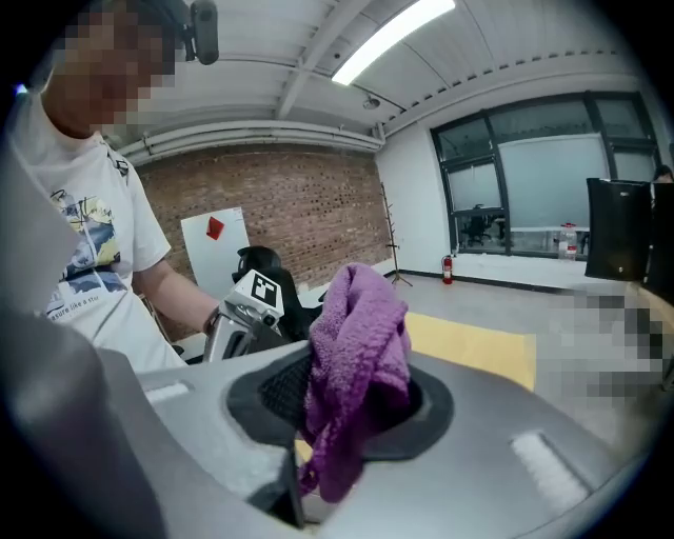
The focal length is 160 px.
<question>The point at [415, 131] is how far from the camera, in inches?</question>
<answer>76.0</answer>
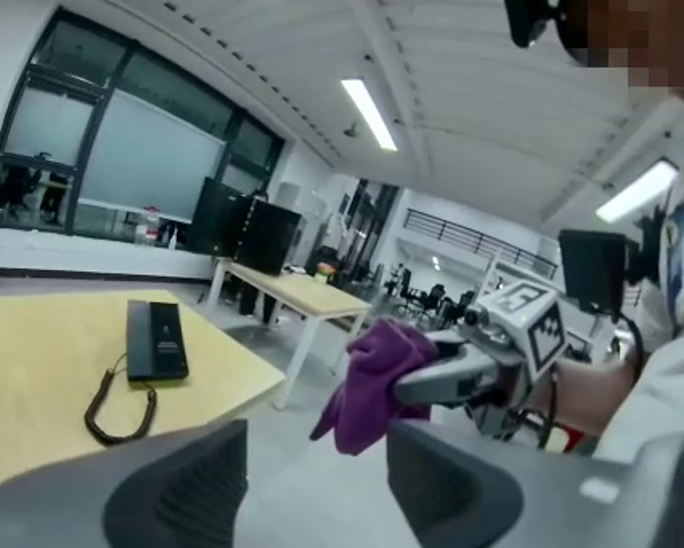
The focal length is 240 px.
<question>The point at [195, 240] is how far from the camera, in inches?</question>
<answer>49.8</answer>
